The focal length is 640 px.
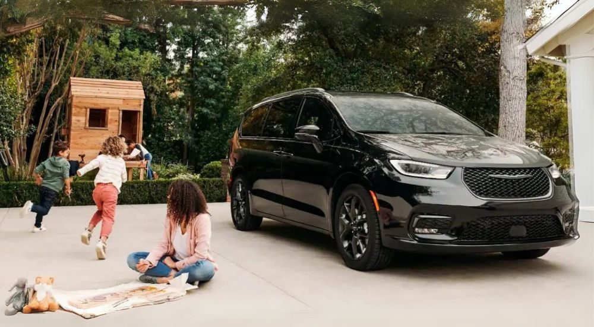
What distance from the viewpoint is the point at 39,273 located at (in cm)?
639

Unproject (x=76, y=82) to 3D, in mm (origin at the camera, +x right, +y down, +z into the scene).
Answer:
(-6886, -2519, 19969)

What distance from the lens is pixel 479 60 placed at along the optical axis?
20.2 m

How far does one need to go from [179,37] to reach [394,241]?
89.9 feet

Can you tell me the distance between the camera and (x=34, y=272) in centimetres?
645

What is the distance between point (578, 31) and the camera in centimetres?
1072

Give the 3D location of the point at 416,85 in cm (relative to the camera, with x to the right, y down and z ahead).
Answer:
(398, -261, 2133)

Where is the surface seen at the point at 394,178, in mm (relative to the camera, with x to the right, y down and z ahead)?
(894, 139, 5875)

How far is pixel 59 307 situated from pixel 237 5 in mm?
9215

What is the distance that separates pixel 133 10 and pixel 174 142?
19824mm

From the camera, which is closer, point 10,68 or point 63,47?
point 10,68

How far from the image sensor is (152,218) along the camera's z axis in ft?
38.3

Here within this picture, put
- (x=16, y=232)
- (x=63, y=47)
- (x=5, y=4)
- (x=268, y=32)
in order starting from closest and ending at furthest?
(x=16, y=232) < (x=5, y=4) < (x=268, y=32) < (x=63, y=47)

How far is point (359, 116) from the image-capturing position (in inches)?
279

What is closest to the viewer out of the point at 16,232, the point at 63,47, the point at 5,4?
the point at 16,232

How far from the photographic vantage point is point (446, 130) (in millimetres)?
7160

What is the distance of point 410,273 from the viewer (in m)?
6.29

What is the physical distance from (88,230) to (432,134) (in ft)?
13.9

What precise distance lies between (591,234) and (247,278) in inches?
221

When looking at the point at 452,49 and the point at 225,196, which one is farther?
the point at 452,49

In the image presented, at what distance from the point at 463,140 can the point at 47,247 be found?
17.2 ft

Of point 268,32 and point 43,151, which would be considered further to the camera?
point 43,151

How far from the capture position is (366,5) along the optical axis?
18.2 meters
